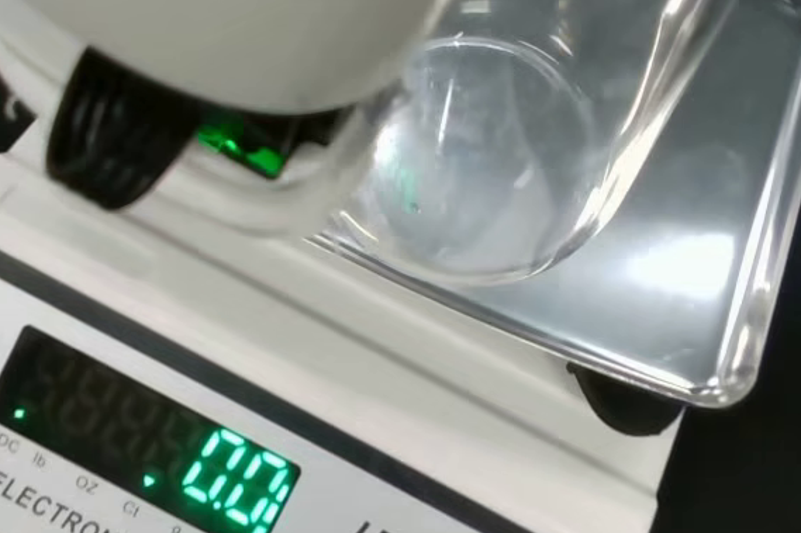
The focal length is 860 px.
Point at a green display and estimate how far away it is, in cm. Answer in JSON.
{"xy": [196, 467], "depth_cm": 20.3}
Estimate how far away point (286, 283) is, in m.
0.221
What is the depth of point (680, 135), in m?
0.243
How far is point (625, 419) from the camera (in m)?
0.211
